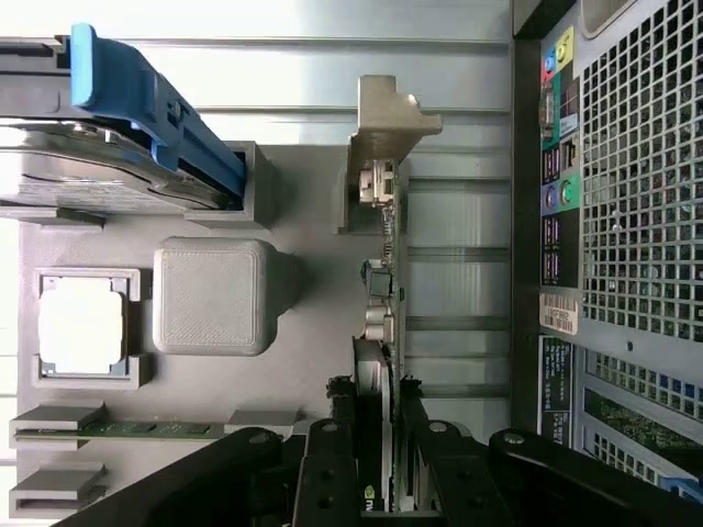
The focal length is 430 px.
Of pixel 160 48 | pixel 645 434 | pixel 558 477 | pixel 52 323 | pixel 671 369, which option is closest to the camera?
pixel 558 477

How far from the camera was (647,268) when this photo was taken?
0.15 meters

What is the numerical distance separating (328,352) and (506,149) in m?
0.15

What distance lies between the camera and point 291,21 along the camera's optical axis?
24.7cm

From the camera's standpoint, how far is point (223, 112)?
0.816ft

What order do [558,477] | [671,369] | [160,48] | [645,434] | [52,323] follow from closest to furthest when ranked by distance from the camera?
[558,477]
[671,369]
[645,434]
[52,323]
[160,48]

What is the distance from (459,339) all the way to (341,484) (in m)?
0.18

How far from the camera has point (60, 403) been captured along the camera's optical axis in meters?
0.24

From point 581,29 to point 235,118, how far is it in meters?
0.18

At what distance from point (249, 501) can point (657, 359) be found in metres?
0.14

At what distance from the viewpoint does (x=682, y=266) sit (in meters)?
0.14

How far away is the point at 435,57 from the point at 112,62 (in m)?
0.20

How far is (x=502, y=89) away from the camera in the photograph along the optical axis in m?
0.24

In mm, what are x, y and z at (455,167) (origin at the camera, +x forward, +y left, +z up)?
(247, -60, 58)

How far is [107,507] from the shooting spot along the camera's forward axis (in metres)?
0.07

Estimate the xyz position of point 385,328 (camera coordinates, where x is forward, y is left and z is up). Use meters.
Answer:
(0.149, -0.012, -0.021)

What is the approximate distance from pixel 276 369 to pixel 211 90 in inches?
6.48

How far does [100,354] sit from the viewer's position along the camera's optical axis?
0.23m

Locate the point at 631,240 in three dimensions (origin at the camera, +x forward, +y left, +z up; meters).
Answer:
(0.161, -0.106, 0.010)

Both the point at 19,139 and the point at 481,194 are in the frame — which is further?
the point at 481,194

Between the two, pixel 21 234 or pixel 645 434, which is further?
pixel 21 234

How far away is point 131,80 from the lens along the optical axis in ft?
0.30
